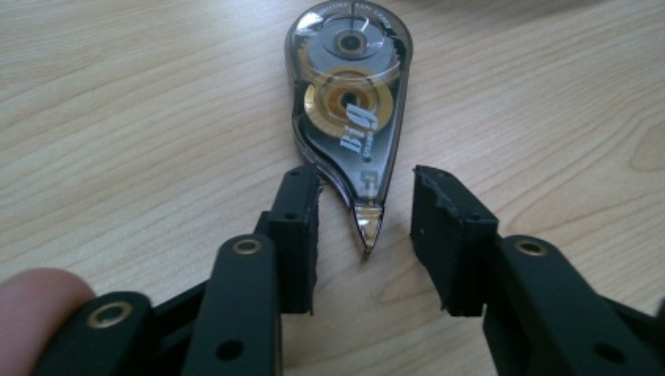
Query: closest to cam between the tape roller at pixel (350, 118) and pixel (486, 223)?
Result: pixel (486, 223)
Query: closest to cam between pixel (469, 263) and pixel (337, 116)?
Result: pixel (469, 263)
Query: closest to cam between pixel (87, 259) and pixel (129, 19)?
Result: pixel (87, 259)
